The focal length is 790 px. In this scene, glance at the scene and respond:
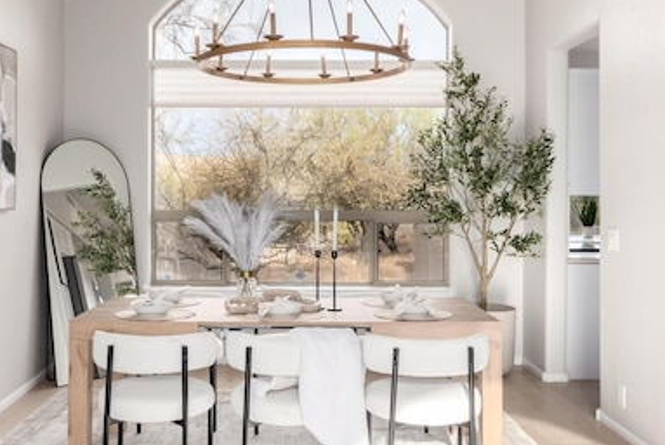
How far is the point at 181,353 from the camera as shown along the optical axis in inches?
128

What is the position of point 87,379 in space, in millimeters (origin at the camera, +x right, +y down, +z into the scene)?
(-1091, 696, 3571)

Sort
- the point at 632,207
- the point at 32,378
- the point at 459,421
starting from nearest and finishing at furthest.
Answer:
the point at 459,421
the point at 632,207
the point at 32,378

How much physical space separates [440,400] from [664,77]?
1828 mm

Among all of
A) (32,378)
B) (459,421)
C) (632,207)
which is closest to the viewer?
(459,421)

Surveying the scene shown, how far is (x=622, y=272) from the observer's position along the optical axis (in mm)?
4247

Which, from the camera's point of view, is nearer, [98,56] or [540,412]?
[540,412]

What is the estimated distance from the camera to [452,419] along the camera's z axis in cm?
332

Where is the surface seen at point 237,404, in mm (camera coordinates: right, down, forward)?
(-408, 769, 3438)

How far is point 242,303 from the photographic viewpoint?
381 cm

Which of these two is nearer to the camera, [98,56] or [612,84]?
[612,84]

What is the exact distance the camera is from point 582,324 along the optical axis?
5.57m

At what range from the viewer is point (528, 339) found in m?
5.95

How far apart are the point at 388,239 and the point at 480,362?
9.39 ft

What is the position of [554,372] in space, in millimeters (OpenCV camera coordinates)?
(1521, 1022, 5554)

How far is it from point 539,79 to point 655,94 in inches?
74.1

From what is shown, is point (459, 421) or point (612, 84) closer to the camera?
point (459, 421)

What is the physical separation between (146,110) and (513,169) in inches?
109

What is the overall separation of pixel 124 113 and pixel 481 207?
275 cm

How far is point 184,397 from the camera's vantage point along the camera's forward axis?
324 cm

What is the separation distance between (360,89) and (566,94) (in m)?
1.51

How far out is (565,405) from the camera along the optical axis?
4927mm

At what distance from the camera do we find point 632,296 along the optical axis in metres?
4.12
